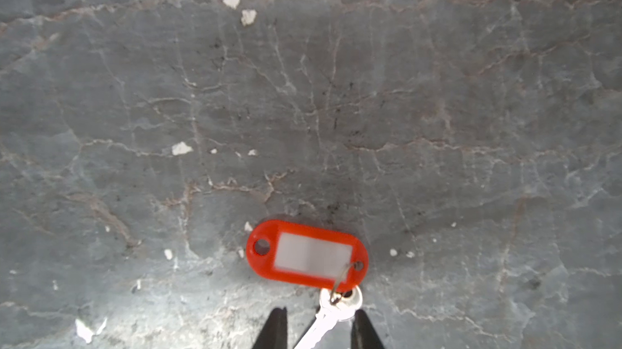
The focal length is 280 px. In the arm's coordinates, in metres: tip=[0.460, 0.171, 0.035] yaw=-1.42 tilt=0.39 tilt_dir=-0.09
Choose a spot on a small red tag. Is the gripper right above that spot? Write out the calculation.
Small red tag: at (307, 255)
Going straight down, the gripper lands at: (311, 288)
Offset right in the picture ≈ -0.002 m
Offset up in the picture ≈ 0.012 m
Picture right, in the arm's axes = (cos(yaw), sin(yaw)) = (cos(-1.42), sin(-1.42)) = (0.150, -0.989)
Picture up, in the arm's axes = (-sin(yaw), cos(yaw)) = (0.989, 0.150)
Move = offset right × picture right + offset up × picture up = -0.002 × (0.150, -0.989) + 0.012 × (0.989, 0.150) = (0.012, 0.004) m
New position = tip + move = (0.460, 0.171) + (0.012, 0.004) = (0.472, 0.175) m
Distance to move = √(0.012² + 0.004²) = 0.013 m
Lined up (within 0.02 m)? 0.013 < 0.02, so yes
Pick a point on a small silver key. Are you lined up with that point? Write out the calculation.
Small silver key: at (322, 327)
Going straight down, the gripper lands at: (311, 288)
Offset right in the picture ≈ 0.005 m
Offset up in the picture ≈ -0.018 m
Picture right, in the arm's axes = (cos(yaw), sin(yaw)) = (cos(-1.42), sin(-1.42)) = (0.150, -0.989)
Picture up, in the arm's axes = (-sin(yaw), cos(yaw)) = (0.989, 0.150)
Move = offset right × picture right + offset up × picture up = 0.005 × (0.150, -0.989) + (-0.018) × (0.989, 0.150) = (-0.017, -0.008) m
New position = tip + move = (0.460, 0.171) + (-0.017, -0.008) = (0.443, 0.163) m
Distance to move = √((-0.017)² + (-0.008)²) = 0.019 m
Lined up (within 0.02 m)? 0.019 < 0.02, so yes
